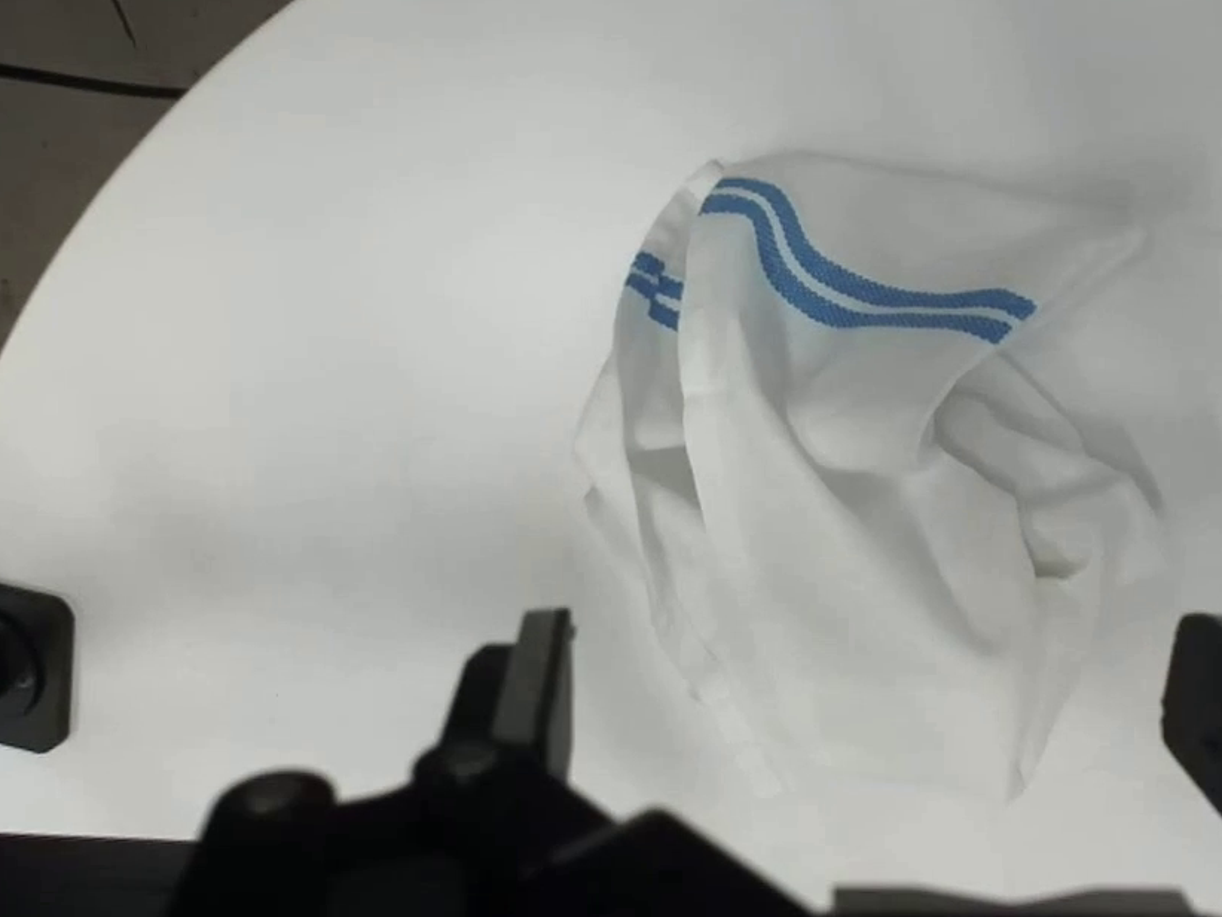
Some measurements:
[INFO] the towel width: 21.6 cm.
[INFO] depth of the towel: 38.6 cm.
